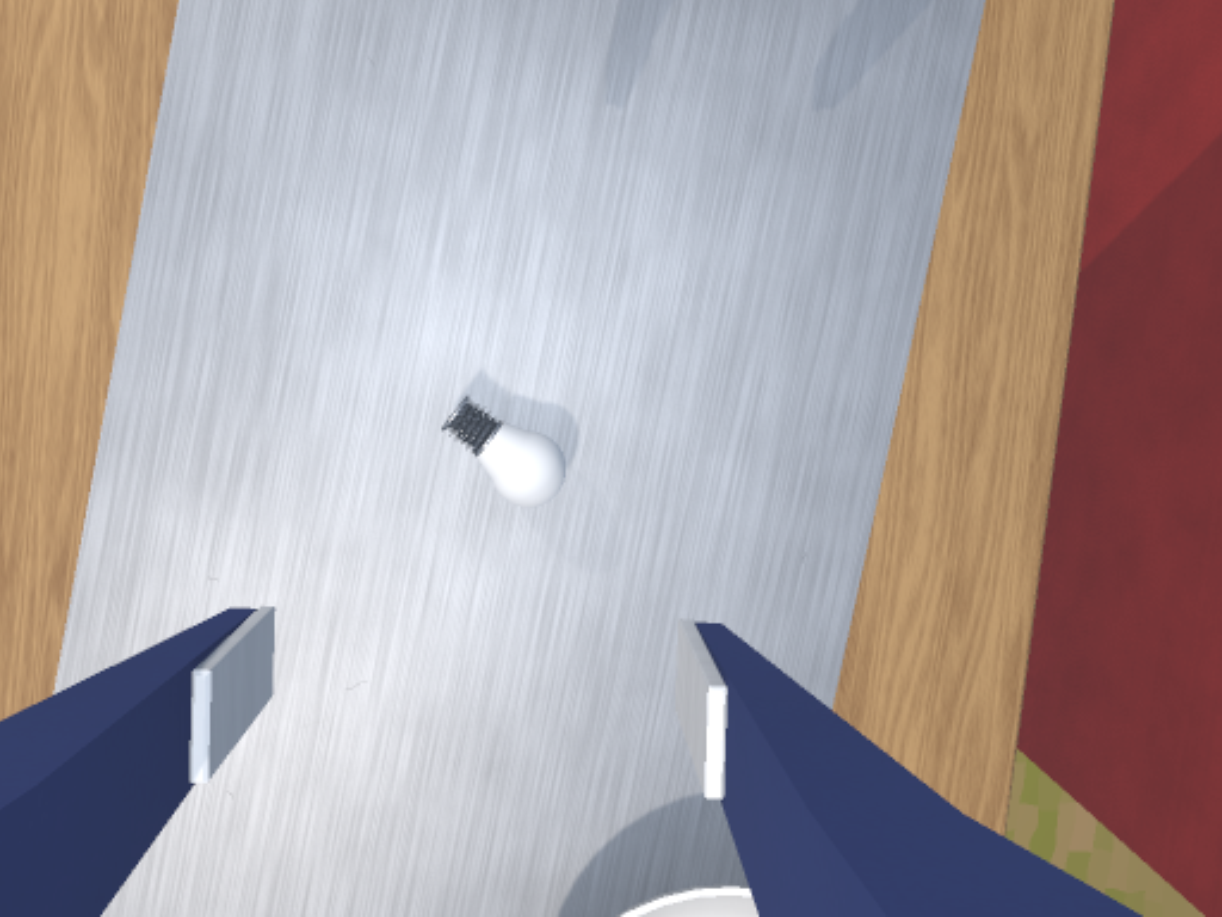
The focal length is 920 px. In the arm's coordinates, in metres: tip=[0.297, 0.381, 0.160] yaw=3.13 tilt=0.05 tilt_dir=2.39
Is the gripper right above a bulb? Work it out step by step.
Bulb: pixel (511, 454)
Going straight down, the gripper lands at: (497, 448)
Offset right in the image ≈ 0.005 m
Offset up in the image ≈ -0.002 m
Image right, in the arm's axes = (cos(yaw), sin(yaw)) = (cos(3.13), sin(3.13)) = (-1.000, 0.012)
Image up, in the arm's axes = (-sin(yaw), cos(yaw)) = (-0.012, -1.000)
Move = offset right × image right + offset up × image up = 0.005 × (-1.000, 0.012) + (-0.002) × (-0.012, -1.000) = (-0.005, 0.002) m
New position = tip + move = (0.297, 0.381) + (-0.005, 0.002) = (0.292, 0.383) m
Distance to move = √((-0.005)² + 0.002²) = 0.005 m
Lined up (within 0.02 m)? 0.005 < 0.02, so yes
